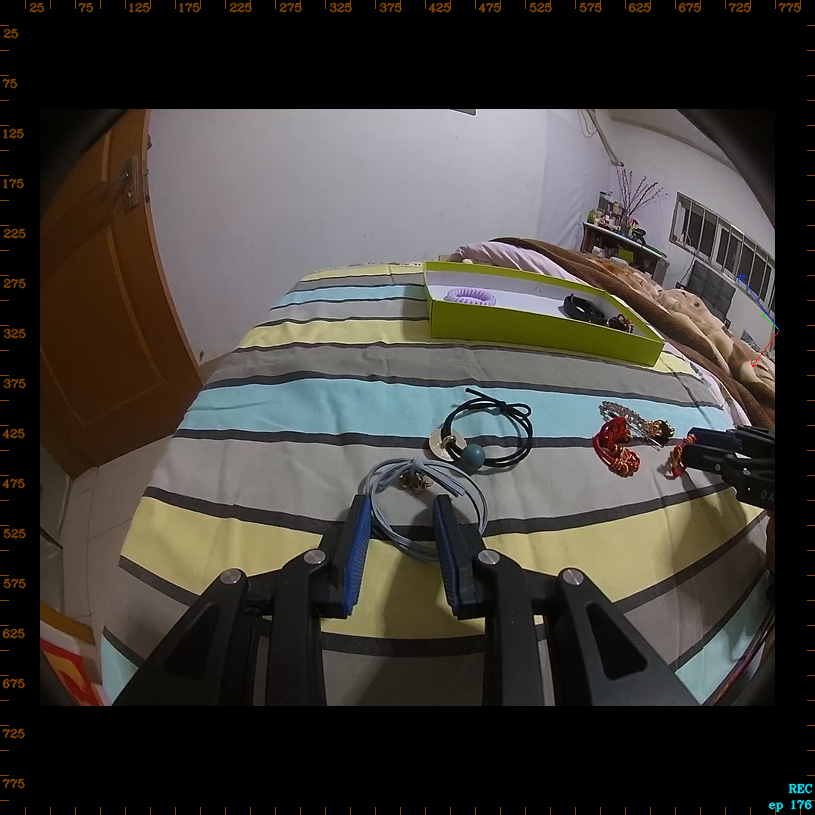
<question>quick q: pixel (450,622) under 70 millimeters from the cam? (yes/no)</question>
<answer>No</answer>
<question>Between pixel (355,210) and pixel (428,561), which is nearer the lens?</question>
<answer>Pixel (428,561)</answer>
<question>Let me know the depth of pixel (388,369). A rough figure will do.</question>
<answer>199 millimeters</answer>
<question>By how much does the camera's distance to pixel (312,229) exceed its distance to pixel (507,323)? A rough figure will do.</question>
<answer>684 millimeters</answer>
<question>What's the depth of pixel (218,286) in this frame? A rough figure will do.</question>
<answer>858 millimeters</answer>
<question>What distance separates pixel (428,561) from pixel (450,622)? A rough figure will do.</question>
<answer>29 millimeters</answer>
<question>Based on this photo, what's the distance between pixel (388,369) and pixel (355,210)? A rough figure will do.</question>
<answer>1166 millimeters</answer>
